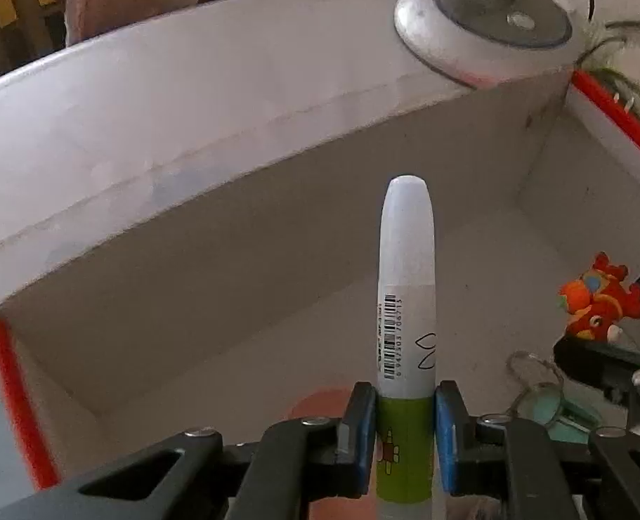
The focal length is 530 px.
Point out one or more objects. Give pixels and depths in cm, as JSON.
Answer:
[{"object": "toy", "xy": [599, 296], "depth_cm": 18.9}]

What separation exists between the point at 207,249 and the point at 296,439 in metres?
0.109

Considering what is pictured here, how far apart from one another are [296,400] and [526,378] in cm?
11.6

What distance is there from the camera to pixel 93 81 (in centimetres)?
36.5

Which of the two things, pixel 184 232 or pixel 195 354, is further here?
pixel 195 354

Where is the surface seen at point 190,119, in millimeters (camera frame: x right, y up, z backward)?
(-90, 94, -344)

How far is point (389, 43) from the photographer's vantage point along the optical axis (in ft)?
1.321

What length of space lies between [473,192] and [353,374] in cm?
11.5

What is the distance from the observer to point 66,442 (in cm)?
15.4

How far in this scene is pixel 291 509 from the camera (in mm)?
70

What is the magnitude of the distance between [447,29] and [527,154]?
0.161m

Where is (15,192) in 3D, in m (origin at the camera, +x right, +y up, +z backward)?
(-0.205, 0.044, -0.307)

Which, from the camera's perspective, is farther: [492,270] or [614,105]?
[492,270]

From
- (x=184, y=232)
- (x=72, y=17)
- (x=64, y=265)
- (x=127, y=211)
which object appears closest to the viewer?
(x=64, y=265)

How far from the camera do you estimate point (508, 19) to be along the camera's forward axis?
0.382 m

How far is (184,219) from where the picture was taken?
17.4 centimetres

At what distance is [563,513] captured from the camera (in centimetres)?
6.4

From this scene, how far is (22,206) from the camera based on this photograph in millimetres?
301
